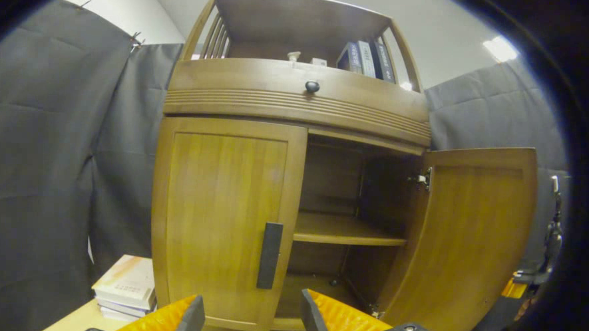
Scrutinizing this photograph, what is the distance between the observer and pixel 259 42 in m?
0.769

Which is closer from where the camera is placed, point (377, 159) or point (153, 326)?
point (153, 326)

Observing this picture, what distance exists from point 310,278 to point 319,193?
0.383 m

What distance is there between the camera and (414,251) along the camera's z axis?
1.272 feet

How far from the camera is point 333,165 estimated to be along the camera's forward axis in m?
0.789

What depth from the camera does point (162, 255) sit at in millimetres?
350

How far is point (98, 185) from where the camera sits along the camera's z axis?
67.6 centimetres

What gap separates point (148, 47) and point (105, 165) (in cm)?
85.9

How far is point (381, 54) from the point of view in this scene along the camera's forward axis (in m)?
0.584

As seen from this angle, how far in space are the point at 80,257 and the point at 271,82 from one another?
1.077m

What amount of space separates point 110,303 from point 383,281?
30.58 inches

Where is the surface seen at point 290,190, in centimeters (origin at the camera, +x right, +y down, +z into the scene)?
(-0.7, 5.3, 39.6)

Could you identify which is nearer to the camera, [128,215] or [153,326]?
[153,326]

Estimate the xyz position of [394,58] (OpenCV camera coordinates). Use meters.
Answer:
(0.363, -0.425, 0.584)

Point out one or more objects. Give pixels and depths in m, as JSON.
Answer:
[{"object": "inner shelf", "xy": [343, 236], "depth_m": 0.429}, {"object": "shoe cabinet", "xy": [290, 104], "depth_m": 0.406}]

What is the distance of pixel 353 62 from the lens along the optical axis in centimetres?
58.9

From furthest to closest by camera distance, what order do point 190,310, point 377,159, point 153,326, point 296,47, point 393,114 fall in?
1. point 296,47
2. point 377,159
3. point 393,114
4. point 190,310
5. point 153,326

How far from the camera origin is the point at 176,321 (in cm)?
7.7
